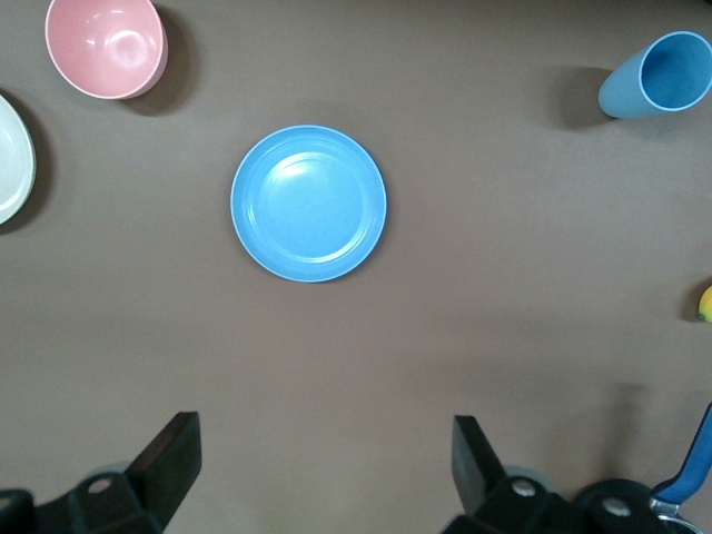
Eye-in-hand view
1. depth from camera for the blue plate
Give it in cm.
56.2 centimetres
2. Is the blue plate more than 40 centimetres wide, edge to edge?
No
